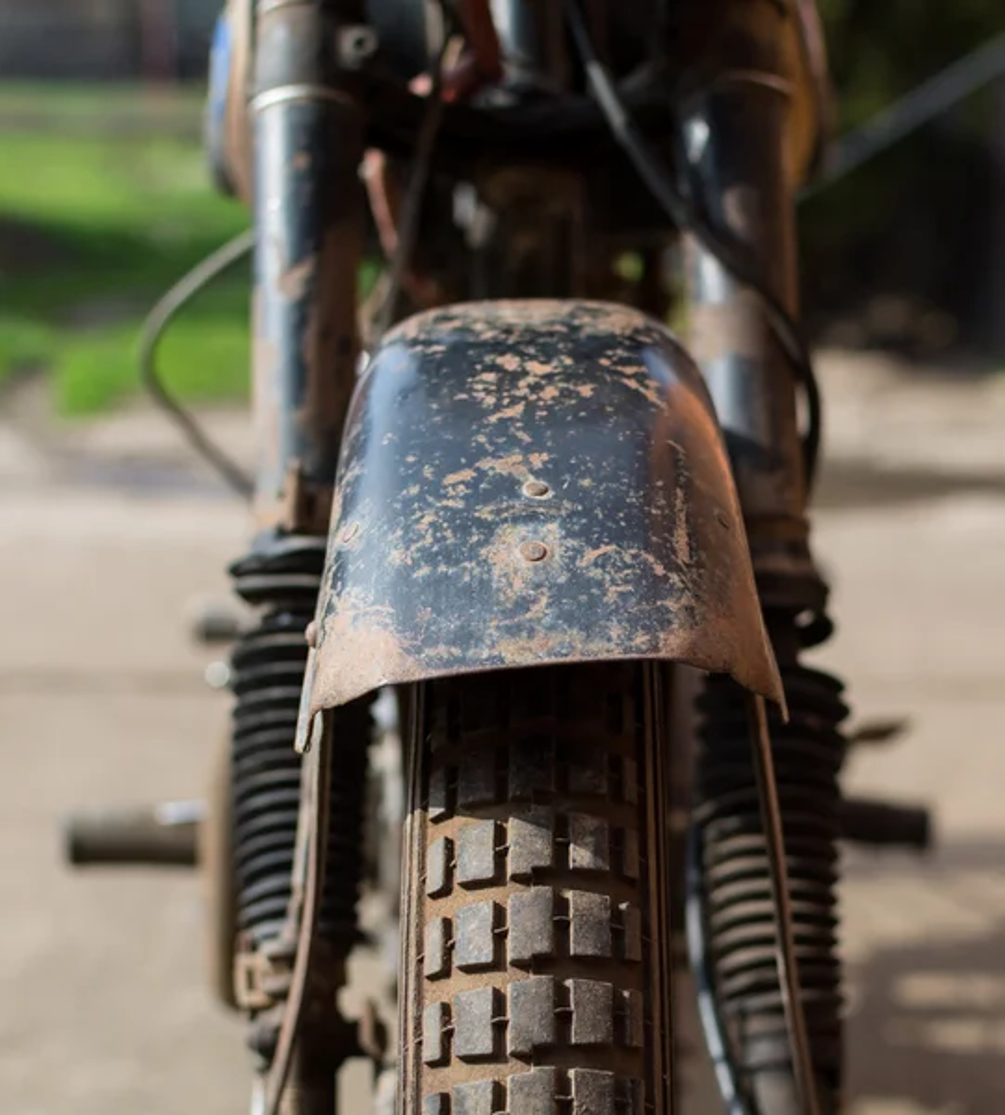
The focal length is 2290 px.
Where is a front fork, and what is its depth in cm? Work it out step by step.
Pixel: (784, 593)
Opposite edges: (755, 6), (784, 1114)
Span in the image = sqrt((784 - 755)^2 + (1114 - 6)^2) = 1108 px
Physical span: about 46.0 cm
Distance from the camera = focal length * physical span / span in the image = 2290 * 46.0 / 1108 = 95.1 cm
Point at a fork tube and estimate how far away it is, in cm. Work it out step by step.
Pixel: (740, 318)
Opposite edges: (729, 77), (773, 571)
Span in the image = sqrt((773 - 729)^2 + (571 - 77)^2) = 496 px
Physical span: about 21.4 cm
Distance from the camera = focal length * physical span / span in the image = 2290 * 21.4 / 496 = 98.8 cm
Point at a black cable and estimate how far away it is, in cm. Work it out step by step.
Pixel: (415, 194)
Opposite edges: (378, 339), (444, 8)
Span in the image = sqrt((444 - 378)^2 + (339 - 8)^2) = 338 px
Physical span: about 14.9 cm
Distance from the camera = focal length * physical span / span in the image = 2290 * 14.9 / 338 = 100.9 cm
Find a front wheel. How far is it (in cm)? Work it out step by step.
Pixel: (537, 898)
Opposite edges: (530, 1114), (545, 668)
Span in the image = sqrt((545 - 530)^2 + (1114 - 668)^2) = 446 px
Physical span: about 15.8 cm
Distance from the camera = focal length * physical span / span in the image = 2290 * 15.8 / 446 = 81.1 cm
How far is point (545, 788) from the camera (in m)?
0.82
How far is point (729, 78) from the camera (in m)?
0.99
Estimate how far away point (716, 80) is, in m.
0.99
